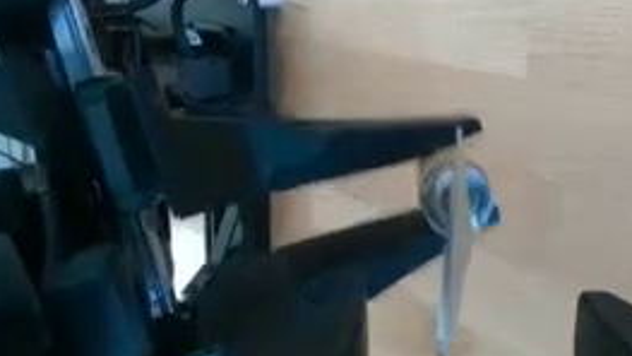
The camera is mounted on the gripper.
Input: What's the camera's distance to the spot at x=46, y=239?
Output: 6.4 in
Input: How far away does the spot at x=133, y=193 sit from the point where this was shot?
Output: 6.6 in
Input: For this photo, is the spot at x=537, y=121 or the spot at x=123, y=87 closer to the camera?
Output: the spot at x=123, y=87
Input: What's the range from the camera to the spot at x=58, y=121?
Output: 6.5 in
